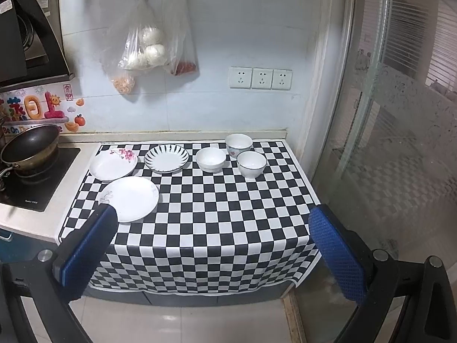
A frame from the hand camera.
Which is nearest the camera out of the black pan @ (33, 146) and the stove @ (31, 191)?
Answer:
stove
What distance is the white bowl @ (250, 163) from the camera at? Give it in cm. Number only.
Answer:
96.9
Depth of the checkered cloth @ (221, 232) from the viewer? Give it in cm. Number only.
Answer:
72.1
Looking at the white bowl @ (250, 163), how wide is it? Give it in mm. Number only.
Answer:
118
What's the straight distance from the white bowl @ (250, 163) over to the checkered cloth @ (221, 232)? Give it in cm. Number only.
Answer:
34.7
